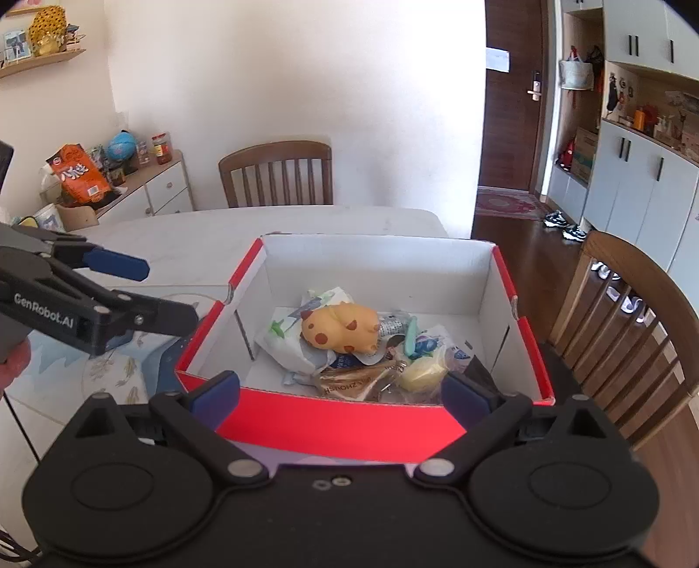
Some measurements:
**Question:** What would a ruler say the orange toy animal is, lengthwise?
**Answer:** 7.1 cm

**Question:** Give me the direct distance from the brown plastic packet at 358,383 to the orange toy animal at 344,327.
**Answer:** 5.3 cm

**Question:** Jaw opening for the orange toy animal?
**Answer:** 4.7 cm

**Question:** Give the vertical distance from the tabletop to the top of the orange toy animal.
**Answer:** 8.1 cm

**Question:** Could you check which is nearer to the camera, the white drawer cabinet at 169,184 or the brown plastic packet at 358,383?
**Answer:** the brown plastic packet

